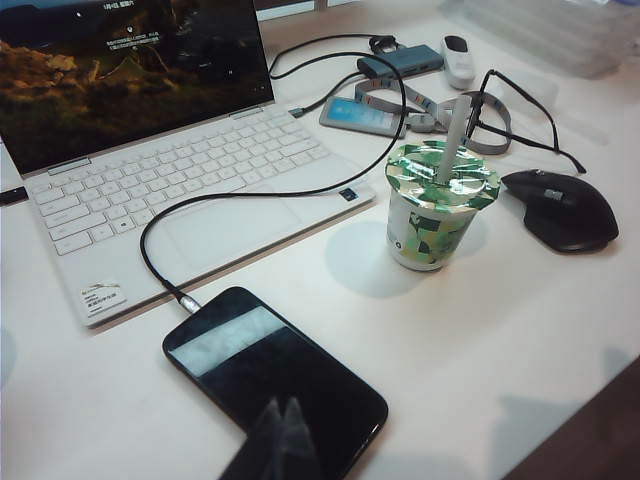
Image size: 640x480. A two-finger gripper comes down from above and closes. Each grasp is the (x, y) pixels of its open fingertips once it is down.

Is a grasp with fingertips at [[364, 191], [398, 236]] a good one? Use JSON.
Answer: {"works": false, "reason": "slips"}

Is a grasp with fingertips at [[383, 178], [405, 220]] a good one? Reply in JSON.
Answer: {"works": false, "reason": "finger_hits_object"}

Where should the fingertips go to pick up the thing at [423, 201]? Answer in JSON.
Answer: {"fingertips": [[430, 134], [474, 146]]}

